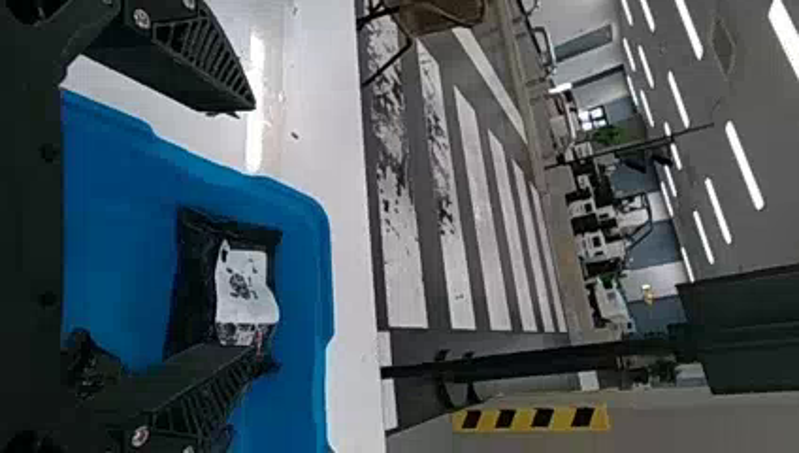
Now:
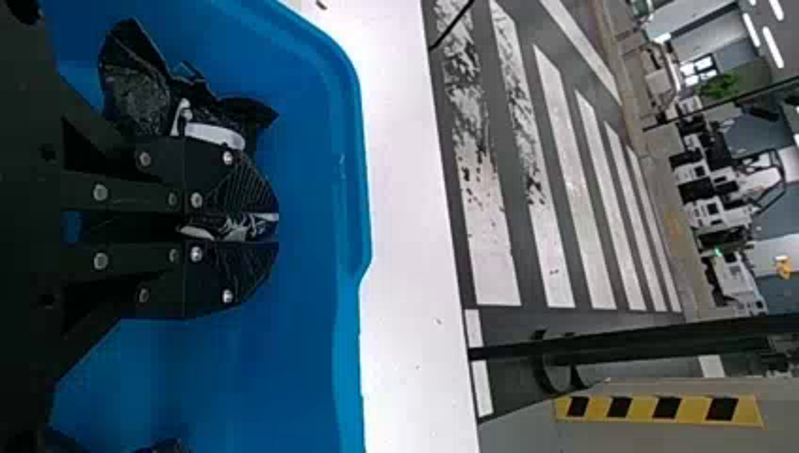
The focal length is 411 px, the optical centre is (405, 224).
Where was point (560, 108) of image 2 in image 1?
[473, 144]
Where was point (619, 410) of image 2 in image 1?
[505, 421]
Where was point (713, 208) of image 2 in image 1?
[597, 241]
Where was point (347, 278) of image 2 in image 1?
[320, 344]
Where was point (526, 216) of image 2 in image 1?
[438, 245]
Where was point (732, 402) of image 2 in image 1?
[590, 411]
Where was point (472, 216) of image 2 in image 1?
[389, 244]
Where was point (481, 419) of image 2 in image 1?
[388, 433]
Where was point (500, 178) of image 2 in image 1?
[416, 210]
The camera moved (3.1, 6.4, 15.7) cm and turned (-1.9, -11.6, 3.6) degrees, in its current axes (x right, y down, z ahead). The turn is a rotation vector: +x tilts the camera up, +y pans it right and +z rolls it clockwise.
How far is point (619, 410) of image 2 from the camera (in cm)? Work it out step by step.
In image 1: (505, 421)
Lens distortion: small
Without the rotation = (505, 421) rotated by (1.9, 11.6, -3.6) degrees = (610, 409)
Disparity in x = 610 − 619 = -9 px, too small to triangulate
Estimated depth ≈ 179.1 cm
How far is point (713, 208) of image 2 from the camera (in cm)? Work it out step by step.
In image 1: (597, 241)
Lens distortion: small
Without the rotation = (597, 241) rotated by (1.9, 11.6, -3.6) degrees = (711, 212)
Disparity in y = 212 − 208 = 4 px, too small to triangulate
Estimated depth ≈ 639.7 cm
